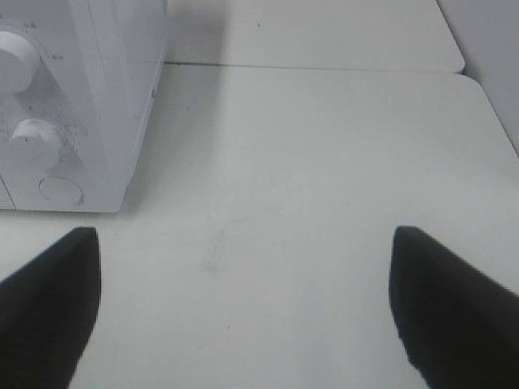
[request] Could a parallel gripper set to 3.2 in close around the round white push button at x=60, y=191? True or false?
[reply] True
[request] What depth does the camera see the round white push button at x=60, y=191 at? A rough figure will do. Tell me briefly.
[reply] Maybe 17 in.
